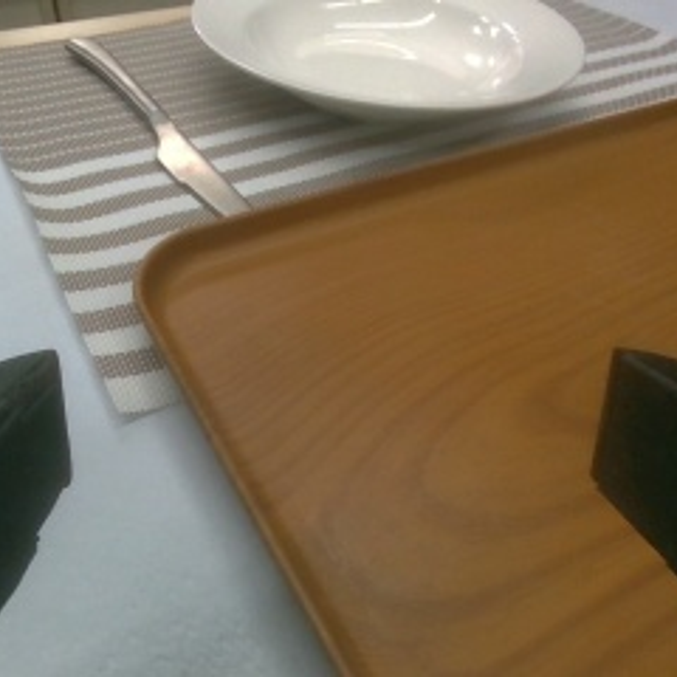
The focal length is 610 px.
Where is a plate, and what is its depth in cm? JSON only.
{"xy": [387, 60], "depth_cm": 36.5}
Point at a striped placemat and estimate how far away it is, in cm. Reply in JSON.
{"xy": [286, 148], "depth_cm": 30.0}
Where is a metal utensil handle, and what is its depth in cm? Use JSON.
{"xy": [88, 52], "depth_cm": 35.9}
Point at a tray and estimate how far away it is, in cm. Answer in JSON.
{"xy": [387, 320], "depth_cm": 21.5}
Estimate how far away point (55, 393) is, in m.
0.090
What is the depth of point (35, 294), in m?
0.220
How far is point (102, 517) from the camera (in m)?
0.166
